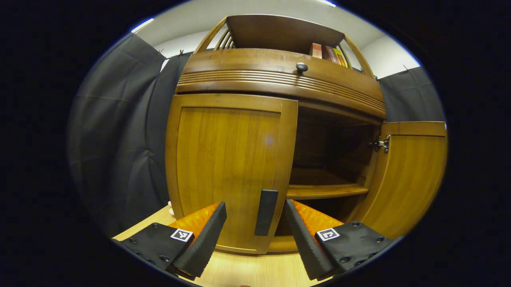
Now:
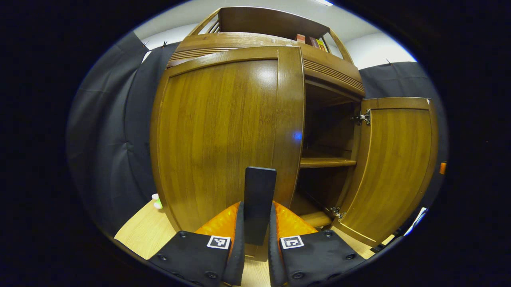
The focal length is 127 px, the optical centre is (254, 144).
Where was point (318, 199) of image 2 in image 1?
hidden
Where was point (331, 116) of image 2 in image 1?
[350, 138]
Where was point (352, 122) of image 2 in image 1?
[370, 147]
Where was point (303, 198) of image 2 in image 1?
hidden
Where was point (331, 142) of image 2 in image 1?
[348, 166]
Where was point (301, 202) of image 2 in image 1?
hidden
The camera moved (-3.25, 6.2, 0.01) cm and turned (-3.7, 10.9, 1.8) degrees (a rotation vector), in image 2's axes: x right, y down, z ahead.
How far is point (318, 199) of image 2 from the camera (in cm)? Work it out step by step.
In image 1: hidden, so can't triangulate
Depth by eye ~ 48.9 cm
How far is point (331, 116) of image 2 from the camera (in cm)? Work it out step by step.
In image 1: (350, 138)
Lens distortion: too large to triangulate
Depth by eye ~ 43.2 cm
